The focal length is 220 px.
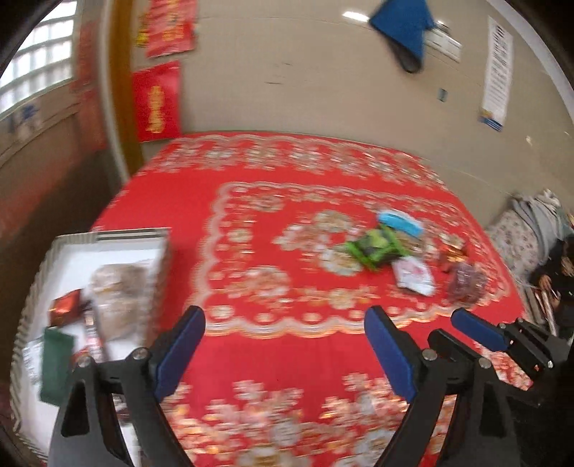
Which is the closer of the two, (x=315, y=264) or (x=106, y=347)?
(x=106, y=347)

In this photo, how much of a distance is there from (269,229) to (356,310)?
16.1 cm

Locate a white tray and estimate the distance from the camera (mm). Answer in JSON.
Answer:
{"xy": [107, 239], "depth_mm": 236}

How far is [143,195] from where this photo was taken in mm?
348

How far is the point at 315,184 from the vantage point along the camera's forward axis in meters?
0.410

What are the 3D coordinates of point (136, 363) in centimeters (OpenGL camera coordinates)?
(-5.6, -4.4, -6.1)

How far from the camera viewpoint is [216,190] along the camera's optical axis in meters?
0.370

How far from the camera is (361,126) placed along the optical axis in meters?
0.599

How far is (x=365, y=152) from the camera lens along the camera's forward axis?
0.575 m

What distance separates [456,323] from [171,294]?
28.5 centimetres

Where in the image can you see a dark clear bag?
(465,281)

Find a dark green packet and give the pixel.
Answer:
[55, 363]

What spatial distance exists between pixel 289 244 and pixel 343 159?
13.35 inches

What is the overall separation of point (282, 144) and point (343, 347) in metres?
0.503

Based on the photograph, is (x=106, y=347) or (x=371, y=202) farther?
(x=371, y=202)

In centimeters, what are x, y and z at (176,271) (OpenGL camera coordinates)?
(-13.2, -3.0, -24.7)

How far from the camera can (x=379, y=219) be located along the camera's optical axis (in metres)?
0.342

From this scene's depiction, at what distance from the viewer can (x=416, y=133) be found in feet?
1.943

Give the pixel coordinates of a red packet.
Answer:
[64,311]

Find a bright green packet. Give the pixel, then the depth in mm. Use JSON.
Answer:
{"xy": [375, 247], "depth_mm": 268}

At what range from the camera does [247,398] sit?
0.162 meters

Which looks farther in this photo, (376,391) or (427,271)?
(427,271)
